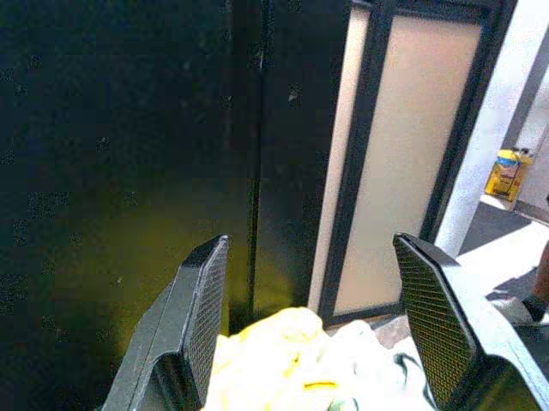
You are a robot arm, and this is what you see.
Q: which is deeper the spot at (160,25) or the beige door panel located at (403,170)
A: the beige door panel located at (403,170)
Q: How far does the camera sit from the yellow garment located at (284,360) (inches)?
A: about 13.3 inches
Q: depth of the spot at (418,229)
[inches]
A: about 40.8 inches
